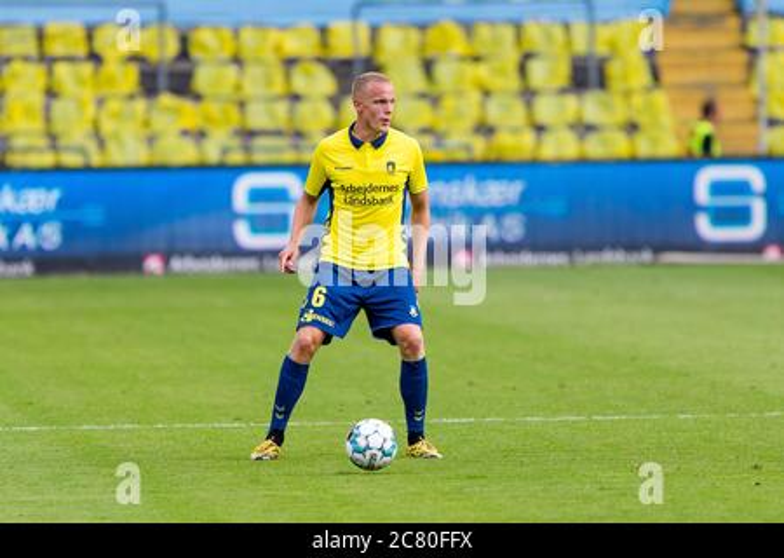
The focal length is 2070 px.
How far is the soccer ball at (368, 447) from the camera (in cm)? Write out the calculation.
Endpoints: (345, 444), (398, 444)
Physical size ≈ 27.8 cm
Apparent size = 398 - 345 = 53 px
Distance from the camera = focal length * physical size / apparent size = 2070 * 27.8 / 53 = 1085.8 cm
